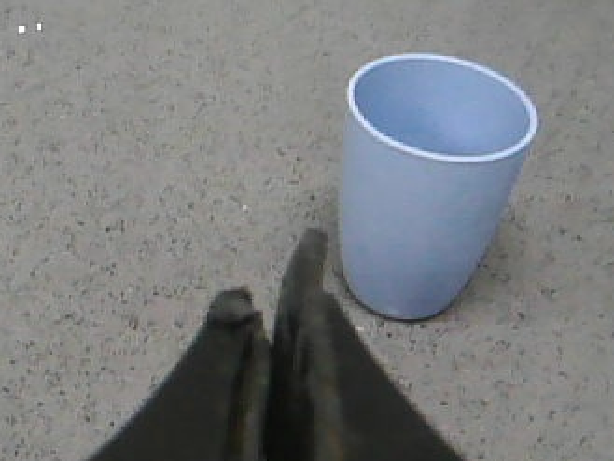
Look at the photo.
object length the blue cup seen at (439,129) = 5 inches
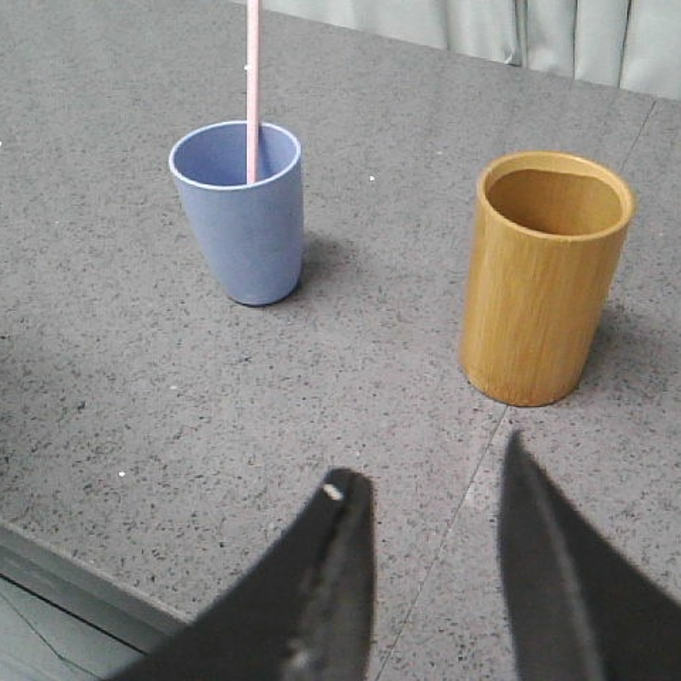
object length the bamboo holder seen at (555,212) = 6 inches
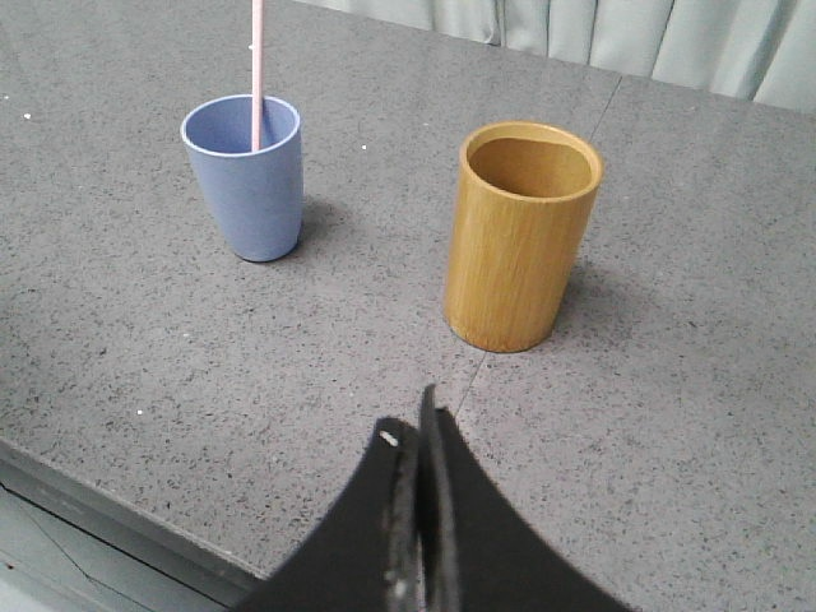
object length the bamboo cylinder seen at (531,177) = 6 inches
